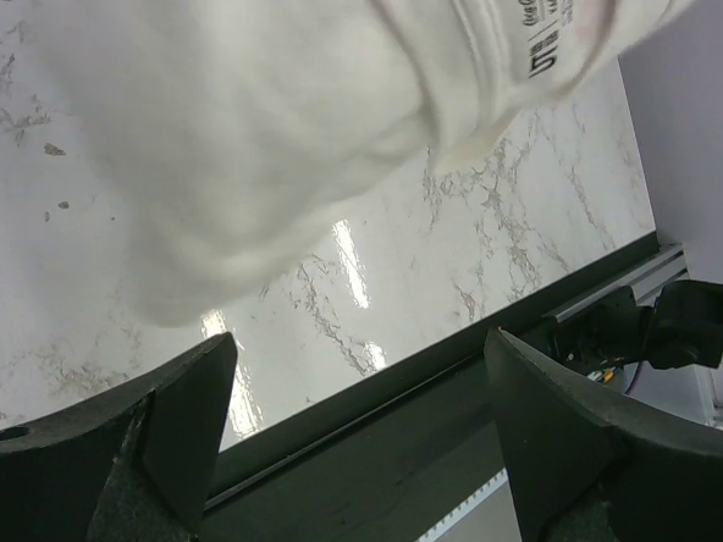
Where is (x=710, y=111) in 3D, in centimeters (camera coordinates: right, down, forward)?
(51.1, -23.4, 69.6)

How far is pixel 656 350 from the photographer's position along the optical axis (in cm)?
50.6

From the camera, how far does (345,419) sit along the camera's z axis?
387 millimetres

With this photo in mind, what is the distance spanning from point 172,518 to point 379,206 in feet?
1.14

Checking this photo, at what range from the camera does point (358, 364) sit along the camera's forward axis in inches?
15.62

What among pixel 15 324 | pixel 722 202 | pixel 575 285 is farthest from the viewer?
pixel 722 202

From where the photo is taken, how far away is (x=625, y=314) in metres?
0.55

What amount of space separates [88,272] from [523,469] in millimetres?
276

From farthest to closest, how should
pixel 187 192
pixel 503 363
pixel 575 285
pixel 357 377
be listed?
pixel 575 285, pixel 357 377, pixel 187 192, pixel 503 363

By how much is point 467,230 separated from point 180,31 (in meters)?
0.31

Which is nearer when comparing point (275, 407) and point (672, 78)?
point (275, 407)

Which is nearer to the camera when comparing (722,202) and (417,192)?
(417,192)

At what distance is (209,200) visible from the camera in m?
0.34

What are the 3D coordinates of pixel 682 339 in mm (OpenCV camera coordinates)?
(329, 71, 483)

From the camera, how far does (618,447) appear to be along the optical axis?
0.231 feet

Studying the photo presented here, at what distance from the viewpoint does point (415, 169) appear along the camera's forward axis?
0.45 m

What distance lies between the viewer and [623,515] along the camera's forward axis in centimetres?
6.9

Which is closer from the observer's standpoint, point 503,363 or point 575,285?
point 503,363

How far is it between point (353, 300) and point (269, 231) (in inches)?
3.65

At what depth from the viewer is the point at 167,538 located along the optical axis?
0.318ft

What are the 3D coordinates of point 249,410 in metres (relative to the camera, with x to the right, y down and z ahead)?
(-0.080, 0.100, 0.340)

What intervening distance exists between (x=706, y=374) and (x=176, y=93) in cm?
86.7

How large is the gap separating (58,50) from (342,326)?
26.7 centimetres
